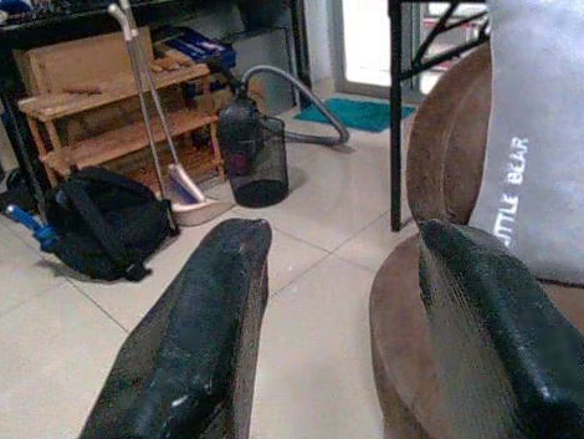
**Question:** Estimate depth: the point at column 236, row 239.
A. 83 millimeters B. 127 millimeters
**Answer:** A.

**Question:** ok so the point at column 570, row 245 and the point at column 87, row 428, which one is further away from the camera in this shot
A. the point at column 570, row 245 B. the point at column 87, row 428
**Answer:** A.

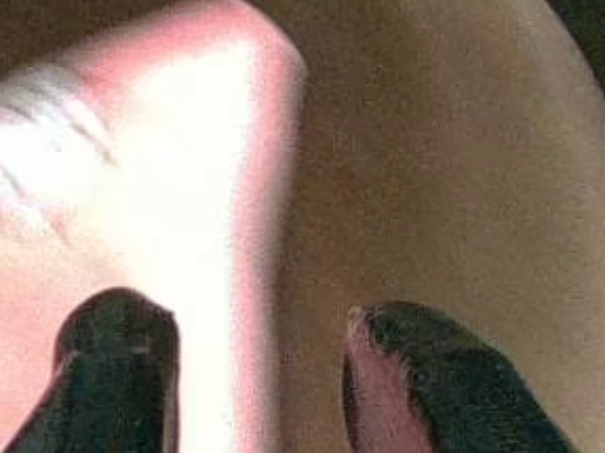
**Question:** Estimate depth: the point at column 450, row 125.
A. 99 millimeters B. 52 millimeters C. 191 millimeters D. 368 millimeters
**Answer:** D.

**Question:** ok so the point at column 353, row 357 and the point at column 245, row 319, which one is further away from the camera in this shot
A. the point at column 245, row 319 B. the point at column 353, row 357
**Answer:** A.

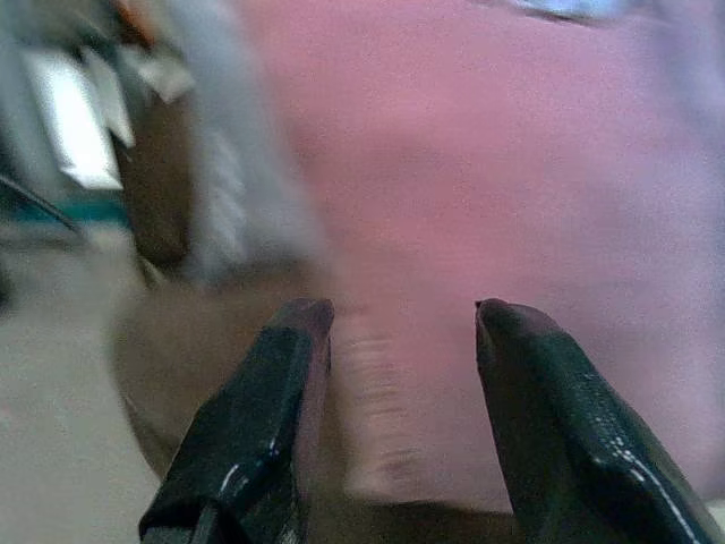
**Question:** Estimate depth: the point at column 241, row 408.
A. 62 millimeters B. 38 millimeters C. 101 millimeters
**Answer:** A.

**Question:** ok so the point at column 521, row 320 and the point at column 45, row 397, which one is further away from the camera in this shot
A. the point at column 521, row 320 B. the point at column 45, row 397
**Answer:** B.

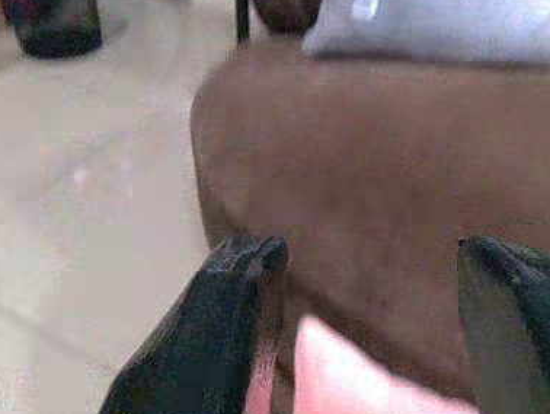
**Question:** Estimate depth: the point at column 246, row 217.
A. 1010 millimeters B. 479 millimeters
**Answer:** B.

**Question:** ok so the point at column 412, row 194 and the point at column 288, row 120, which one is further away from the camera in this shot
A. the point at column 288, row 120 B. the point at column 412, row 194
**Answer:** A.

